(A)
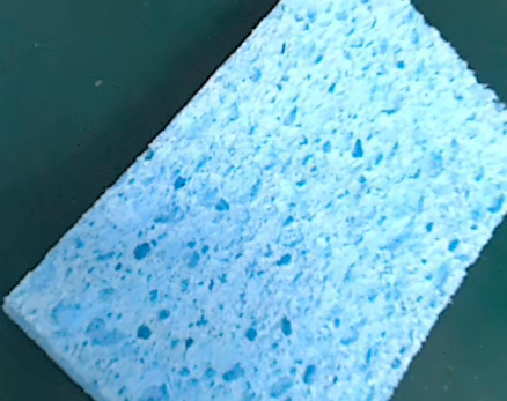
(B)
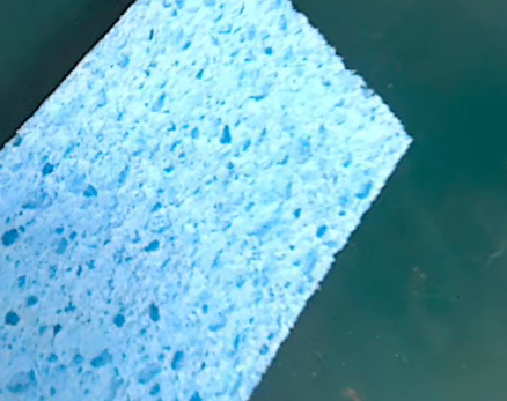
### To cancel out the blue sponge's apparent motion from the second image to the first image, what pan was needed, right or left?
right

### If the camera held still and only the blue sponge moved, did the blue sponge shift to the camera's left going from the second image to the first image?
no

